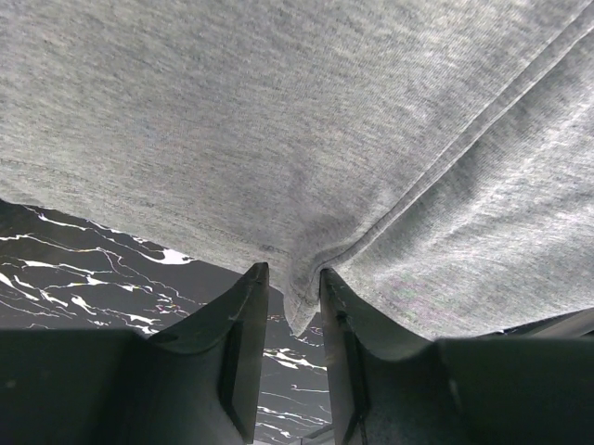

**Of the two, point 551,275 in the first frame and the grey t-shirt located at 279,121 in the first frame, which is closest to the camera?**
It looks like the grey t-shirt located at 279,121 in the first frame is nearer.

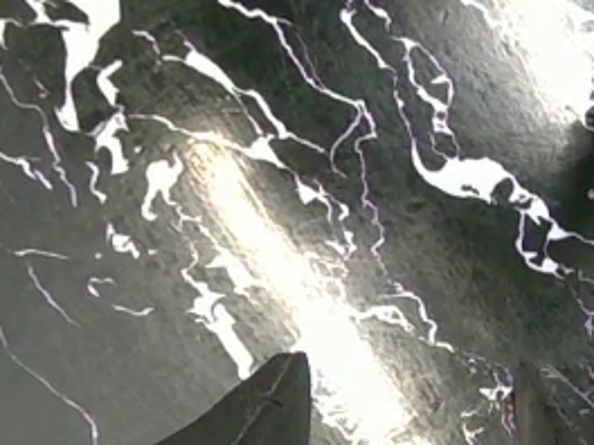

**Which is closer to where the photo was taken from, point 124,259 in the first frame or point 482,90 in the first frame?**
It looks like point 482,90 in the first frame is nearer.

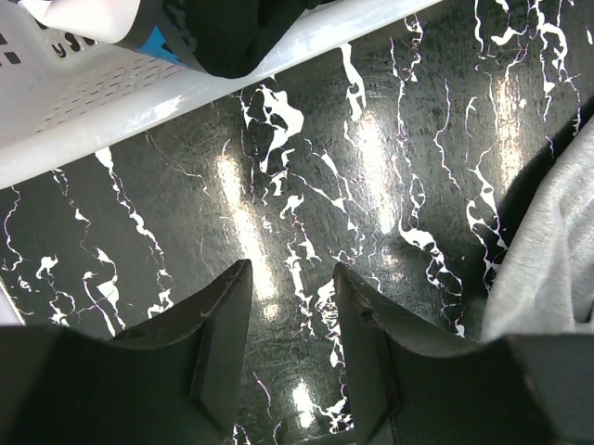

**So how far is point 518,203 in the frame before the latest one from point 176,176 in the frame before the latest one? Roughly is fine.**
About 116 mm.

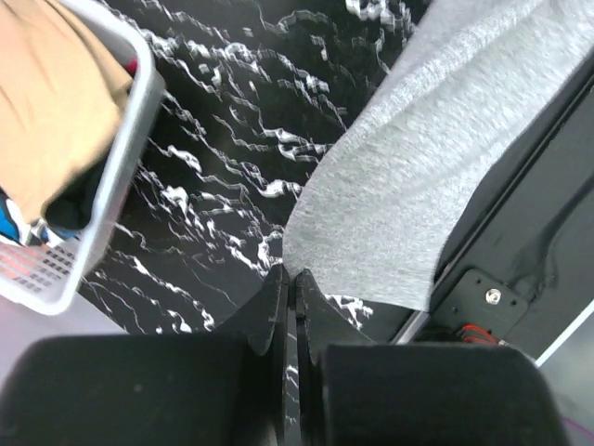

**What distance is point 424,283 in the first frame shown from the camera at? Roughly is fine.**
Depth: 152 mm.

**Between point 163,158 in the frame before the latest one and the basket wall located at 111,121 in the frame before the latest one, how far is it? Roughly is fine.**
The distance is about 108 mm.

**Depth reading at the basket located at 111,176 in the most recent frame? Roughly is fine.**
383 mm or so.

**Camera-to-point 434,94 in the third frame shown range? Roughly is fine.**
Approximately 253 mm.

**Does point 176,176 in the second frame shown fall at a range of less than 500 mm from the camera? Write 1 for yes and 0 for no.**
1

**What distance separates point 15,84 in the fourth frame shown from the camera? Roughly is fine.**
It's roughly 370 mm from the lens.

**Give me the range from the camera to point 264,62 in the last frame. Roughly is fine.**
Close to 409 mm.

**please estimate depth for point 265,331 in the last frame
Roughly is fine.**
Close to 79 mm.

